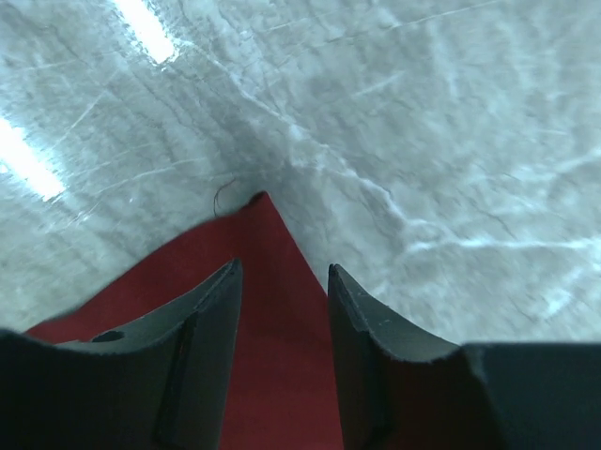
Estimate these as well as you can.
- From where the camera sits, does the spot at pixel (206, 361) lie nearer than the spot at pixel (246, 361)? (Y/N)
- Y
- So how far away from us is the spot at pixel (56, 49) in this picture? Use centimetres. Roughly is fine.
- 14 centimetres
- Of the two, the spot at pixel (97, 318) and the spot at pixel (383, 251), which is closest to the camera?
- The spot at pixel (97, 318)
- what is distance between the spot at pixel (535, 38) and the spot at pixel (284, 94)
Use centimetres. Roughly is fine.
- 14 centimetres
